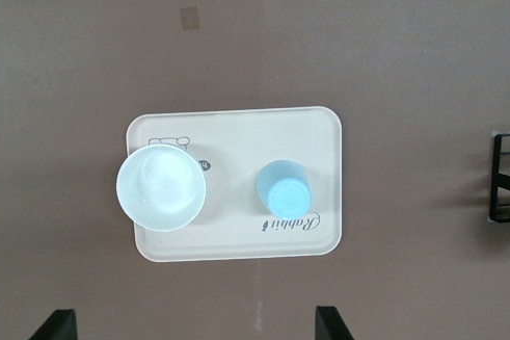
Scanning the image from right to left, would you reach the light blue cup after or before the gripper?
Before

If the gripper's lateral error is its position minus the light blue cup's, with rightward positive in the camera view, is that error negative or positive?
Negative

